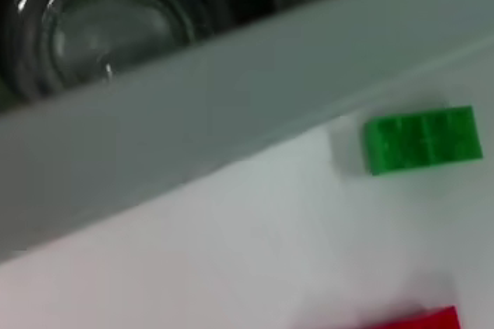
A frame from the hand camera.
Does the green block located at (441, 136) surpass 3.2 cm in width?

No.

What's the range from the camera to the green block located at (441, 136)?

Approximately 24.3 cm.

